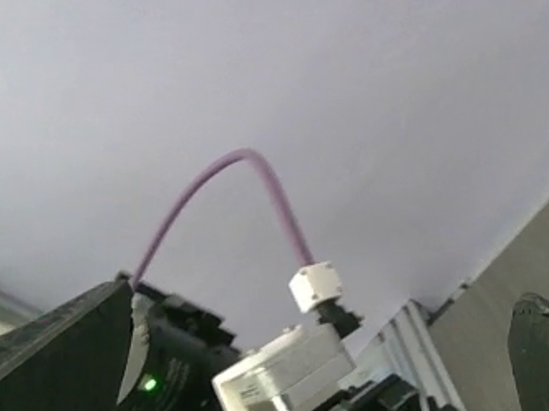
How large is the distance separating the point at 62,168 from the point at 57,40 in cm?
15.9

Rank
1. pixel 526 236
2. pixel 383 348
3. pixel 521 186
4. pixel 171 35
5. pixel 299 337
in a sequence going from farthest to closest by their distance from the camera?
1. pixel 383 348
2. pixel 521 186
3. pixel 526 236
4. pixel 171 35
5. pixel 299 337

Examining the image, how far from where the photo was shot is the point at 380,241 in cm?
92.3

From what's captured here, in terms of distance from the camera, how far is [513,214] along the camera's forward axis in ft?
2.964

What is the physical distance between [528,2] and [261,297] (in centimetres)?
53.5

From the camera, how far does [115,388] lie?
0.142 m

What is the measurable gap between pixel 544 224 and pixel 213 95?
17.71 inches

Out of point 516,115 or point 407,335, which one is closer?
point 516,115

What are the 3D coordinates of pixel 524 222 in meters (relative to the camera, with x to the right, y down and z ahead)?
(0.339, 0.024, 0.853)

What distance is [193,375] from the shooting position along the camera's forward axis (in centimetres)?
33.8

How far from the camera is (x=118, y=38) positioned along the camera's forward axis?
2.512 feet

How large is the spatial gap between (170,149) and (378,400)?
572mm

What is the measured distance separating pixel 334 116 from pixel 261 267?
0.242 m

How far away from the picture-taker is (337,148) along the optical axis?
0.853 meters

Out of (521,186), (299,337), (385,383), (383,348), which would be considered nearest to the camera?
(299,337)

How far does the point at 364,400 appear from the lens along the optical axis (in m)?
0.315

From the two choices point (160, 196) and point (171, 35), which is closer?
point (171, 35)

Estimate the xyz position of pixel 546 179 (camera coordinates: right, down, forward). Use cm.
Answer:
(37.9, -3.6, 87.6)

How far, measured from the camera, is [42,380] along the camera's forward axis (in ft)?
0.347

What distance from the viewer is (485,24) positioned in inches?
31.15

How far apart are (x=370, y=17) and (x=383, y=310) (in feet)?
1.443

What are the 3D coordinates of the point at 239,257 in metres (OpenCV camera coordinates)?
(-0.047, 0.073, 0.915)
